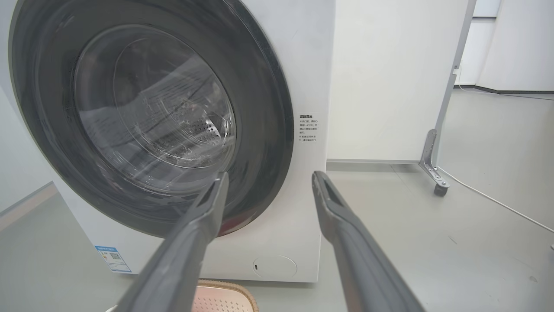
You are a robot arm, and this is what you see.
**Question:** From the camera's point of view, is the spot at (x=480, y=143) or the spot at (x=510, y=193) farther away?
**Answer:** The spot at (x=480, y=143) sits farther back.

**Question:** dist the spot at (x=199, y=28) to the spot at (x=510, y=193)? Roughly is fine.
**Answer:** roughly 1.30 m

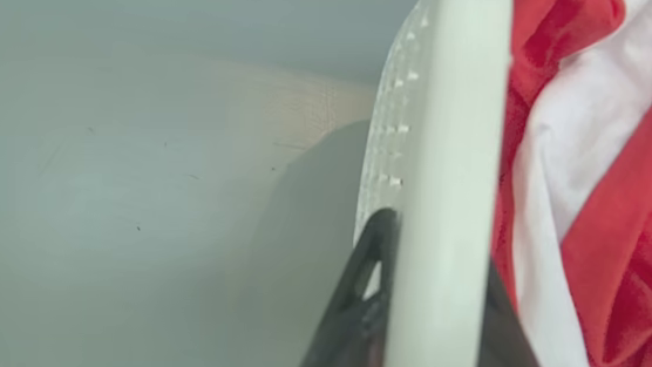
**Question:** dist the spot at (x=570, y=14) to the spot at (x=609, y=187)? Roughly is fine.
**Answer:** roughly 0.04 m

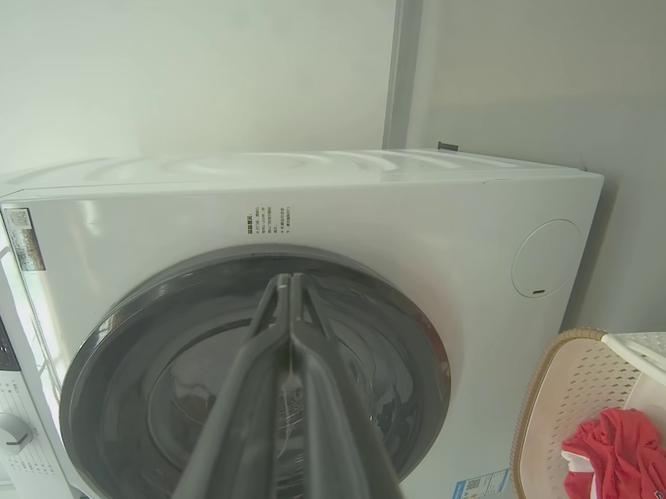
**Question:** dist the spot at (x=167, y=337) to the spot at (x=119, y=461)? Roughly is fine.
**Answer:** roughly 0.20 m

